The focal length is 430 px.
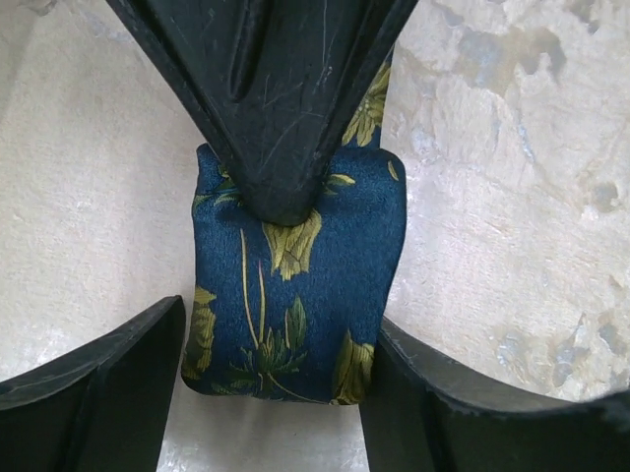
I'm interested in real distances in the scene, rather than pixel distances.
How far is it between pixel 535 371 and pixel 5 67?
0.764ft

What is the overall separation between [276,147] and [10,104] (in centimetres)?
12.1

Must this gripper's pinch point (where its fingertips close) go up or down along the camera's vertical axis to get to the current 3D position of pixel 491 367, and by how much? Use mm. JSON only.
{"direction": "down", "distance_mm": 26}

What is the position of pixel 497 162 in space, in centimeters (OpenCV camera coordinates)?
(7.3, -3.0, 17.7)

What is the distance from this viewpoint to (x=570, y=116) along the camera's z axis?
0.603ft

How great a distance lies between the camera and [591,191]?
182 millimetres

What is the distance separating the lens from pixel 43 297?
0.144 meters

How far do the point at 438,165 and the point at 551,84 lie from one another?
6.2 centimetres

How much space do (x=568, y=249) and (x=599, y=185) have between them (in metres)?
0.031

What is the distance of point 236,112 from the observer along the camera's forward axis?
86 millimetres

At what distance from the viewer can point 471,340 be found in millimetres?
168

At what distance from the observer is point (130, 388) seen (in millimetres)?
94

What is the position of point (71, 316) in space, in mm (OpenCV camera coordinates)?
(-87, 29, 145)

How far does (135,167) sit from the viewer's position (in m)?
0.153

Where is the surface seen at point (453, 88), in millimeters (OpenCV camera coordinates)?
(56, -60, 176)

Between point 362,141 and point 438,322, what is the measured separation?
3.55 inches

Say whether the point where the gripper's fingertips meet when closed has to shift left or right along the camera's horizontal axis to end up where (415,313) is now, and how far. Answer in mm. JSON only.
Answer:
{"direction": "right", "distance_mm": 56}

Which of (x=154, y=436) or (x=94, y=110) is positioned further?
(x=94, y=110)

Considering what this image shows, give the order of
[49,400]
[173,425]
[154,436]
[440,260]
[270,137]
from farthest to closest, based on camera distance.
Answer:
[440,260], [173,425], [154,436], [270,137], [49,400]

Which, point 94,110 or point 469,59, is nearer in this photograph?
point 94,110

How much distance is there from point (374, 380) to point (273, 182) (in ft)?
0.182

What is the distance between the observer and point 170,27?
7.5 cm

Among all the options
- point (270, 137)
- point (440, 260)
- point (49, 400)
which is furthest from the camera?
point (440, 260)

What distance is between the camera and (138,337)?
102mm

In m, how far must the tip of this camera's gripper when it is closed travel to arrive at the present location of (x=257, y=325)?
0.044

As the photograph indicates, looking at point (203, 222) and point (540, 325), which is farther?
point (540, 325)

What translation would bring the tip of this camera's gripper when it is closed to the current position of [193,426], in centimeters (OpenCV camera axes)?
(-2.6, 4.3, 0.1)
